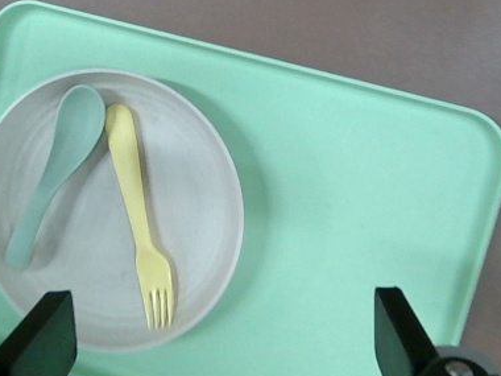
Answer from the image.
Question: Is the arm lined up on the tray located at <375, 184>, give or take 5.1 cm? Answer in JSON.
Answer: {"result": false}

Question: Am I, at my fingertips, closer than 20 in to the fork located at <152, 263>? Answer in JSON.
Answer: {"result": true}

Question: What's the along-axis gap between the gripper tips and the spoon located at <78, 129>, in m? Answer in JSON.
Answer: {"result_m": 0.205}

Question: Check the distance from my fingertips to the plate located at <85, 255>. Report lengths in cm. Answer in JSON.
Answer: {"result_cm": 25.2}

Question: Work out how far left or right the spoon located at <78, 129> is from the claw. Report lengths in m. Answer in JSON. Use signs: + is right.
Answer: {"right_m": -0.116}

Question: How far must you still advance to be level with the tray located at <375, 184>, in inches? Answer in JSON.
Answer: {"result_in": 7.3}

